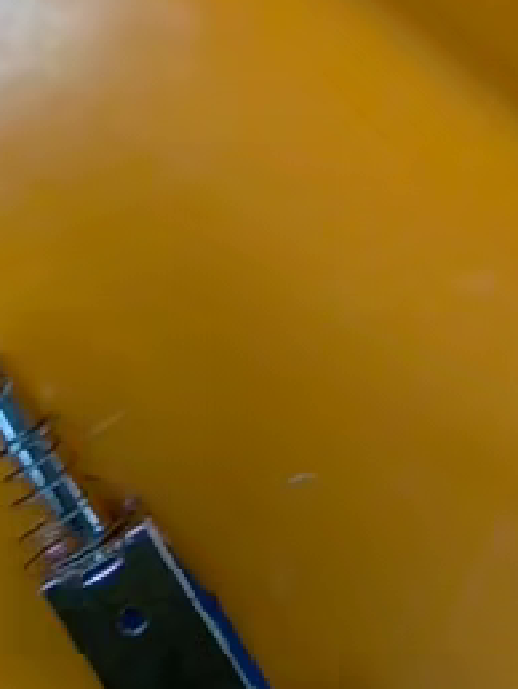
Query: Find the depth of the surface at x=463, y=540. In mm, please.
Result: 132 mm
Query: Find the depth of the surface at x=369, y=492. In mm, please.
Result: 129 mm
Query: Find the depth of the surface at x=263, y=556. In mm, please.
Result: 128 mm
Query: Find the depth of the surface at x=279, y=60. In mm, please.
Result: 122 mm
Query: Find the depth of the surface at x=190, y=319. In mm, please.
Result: 123 mm
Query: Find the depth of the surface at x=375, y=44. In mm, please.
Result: 124 mm
